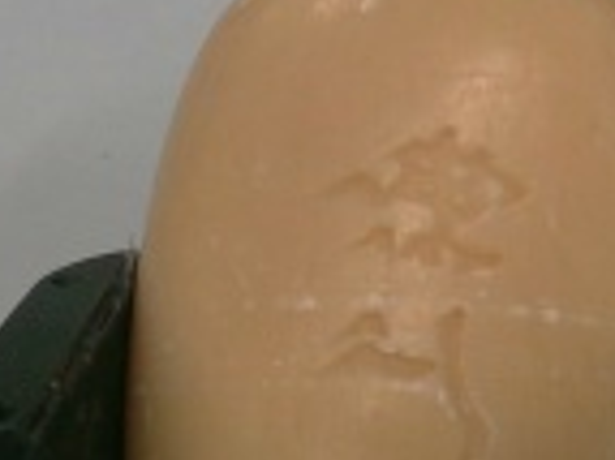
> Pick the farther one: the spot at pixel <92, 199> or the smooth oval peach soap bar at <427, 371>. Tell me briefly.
The spot at pixel <92, 199> is farther.
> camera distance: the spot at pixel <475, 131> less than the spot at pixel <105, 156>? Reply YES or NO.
YES
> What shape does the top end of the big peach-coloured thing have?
rounded, like an oval
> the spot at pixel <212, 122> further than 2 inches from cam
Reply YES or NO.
YES
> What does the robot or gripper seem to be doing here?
It seems to be handling or getting ready to grasp a peach-coloured object that looks like a bar of soap.
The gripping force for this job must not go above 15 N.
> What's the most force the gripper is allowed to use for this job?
15 N
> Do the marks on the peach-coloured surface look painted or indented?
indented
